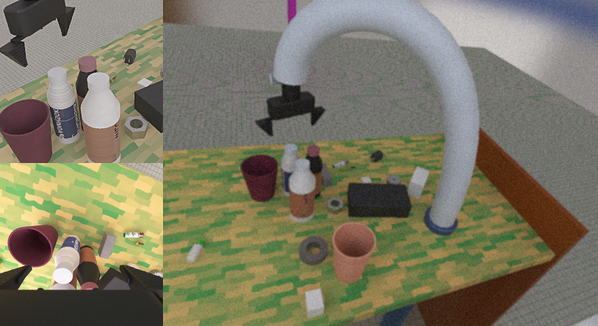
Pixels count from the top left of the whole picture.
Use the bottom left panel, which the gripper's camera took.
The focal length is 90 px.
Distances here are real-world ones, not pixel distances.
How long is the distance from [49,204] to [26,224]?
8.6 centimetres

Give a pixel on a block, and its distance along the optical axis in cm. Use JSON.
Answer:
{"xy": [107, 245], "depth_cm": 24.2}

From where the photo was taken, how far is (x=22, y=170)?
0.696ft

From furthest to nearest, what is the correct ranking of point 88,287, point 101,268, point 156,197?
1. point 101,268
2. point 156,197
3. point 88,287

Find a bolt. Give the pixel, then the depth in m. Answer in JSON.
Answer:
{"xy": [138, 243], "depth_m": 0.268}

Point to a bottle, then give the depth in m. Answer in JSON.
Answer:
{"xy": [88, 269], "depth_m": 0.175}

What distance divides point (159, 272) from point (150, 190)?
0.793 ft

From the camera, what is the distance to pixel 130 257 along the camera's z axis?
0.293m

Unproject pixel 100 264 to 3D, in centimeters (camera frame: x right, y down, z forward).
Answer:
(6.3, 6.7, 30.3)

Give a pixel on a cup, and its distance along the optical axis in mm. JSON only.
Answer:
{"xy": [32, 244], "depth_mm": 237}

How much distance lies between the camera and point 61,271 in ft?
0.451

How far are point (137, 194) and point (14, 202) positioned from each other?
0.308 m

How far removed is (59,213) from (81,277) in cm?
17.1

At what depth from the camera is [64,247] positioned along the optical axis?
18.6 cm

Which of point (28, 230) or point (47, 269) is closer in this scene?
point (28, 230)

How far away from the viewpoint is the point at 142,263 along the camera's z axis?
30.0cm

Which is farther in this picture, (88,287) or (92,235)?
(92,235)

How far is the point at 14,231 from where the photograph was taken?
16.5 centimetres

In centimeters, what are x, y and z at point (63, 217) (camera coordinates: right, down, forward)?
(-4.9, -7.3, 24.9)

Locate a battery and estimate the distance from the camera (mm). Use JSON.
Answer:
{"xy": [133, 235], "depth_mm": 251}

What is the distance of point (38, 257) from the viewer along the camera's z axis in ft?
0.706

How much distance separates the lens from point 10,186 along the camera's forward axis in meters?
0.224
